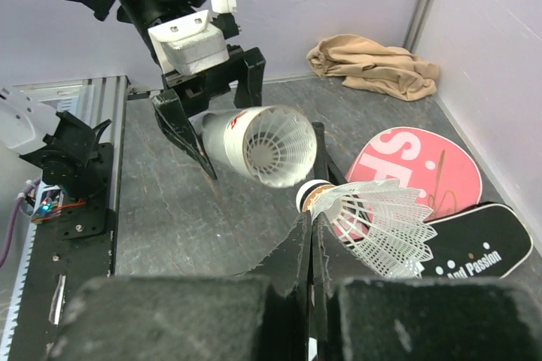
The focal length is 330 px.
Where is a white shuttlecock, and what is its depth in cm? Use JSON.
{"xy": [258, 138], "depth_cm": 27.4}
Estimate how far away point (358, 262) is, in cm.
8.8
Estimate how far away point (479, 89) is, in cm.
68.4
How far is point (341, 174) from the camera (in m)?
0.60
